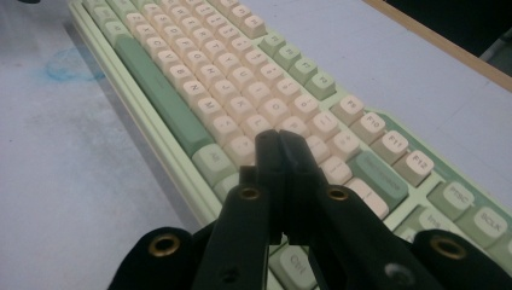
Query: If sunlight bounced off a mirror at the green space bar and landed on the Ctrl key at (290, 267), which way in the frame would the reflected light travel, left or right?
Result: Right
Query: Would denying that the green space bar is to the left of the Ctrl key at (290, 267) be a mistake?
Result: Yes
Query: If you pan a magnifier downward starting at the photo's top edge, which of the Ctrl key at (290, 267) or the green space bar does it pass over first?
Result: The green space bar
